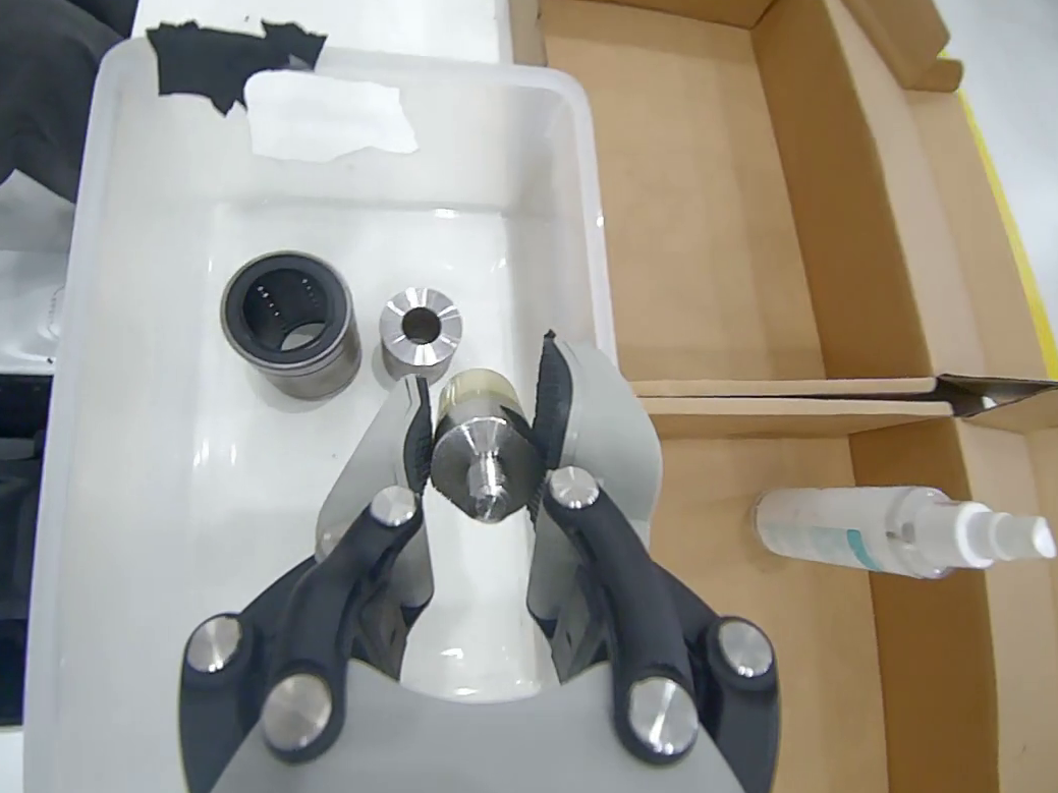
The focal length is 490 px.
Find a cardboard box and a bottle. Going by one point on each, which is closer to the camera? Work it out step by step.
Cardboard box: at (805, 228), depth: about 33.6 cm
Bottle: at (887, 530), depth: about 20.3 cm
Compare the depths: 20.3 < 33.6
Closer: bottle
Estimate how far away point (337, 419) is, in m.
0.259
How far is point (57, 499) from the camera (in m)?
0.143
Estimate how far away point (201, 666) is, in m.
0.066
